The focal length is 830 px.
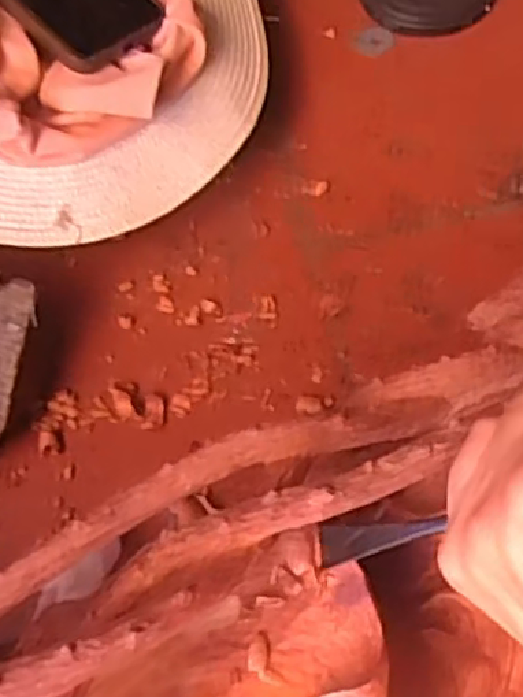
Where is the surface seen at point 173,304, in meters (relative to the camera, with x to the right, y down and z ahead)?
(-0.059, -0.029, 0.558)

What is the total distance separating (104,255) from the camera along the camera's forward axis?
1.878 feet

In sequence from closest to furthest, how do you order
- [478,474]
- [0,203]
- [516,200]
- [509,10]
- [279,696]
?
[478,474] → [279,696] → [0,203] → [516,200] → [509,10]

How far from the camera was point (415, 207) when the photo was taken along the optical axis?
57.5 cm

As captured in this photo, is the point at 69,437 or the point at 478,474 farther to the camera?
the point at 69,437

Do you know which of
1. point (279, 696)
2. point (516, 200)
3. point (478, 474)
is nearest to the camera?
point (478, 474)

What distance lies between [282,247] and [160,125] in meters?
0.12

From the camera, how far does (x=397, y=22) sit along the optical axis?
63.7cm

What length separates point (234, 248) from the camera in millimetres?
573

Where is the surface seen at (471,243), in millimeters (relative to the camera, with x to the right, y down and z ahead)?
(145, -73, 568)

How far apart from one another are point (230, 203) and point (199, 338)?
107 millimetres

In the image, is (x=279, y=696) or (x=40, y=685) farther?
(x=279, y=696)

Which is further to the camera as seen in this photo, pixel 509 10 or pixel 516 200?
pixel 509 10

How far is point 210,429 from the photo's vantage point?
20.60 inches

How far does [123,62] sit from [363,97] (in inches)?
7.50

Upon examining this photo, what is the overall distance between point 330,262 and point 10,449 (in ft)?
0.80

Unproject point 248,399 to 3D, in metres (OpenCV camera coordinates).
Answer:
(-0.008, 0.032, 0.529)

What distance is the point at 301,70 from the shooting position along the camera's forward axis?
0.63 m

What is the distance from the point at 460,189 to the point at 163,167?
0.693 ft

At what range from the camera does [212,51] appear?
548 millimetres

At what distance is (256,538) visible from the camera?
238mm

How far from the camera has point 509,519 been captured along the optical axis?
0.18 meters

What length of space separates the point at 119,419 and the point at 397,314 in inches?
7.66
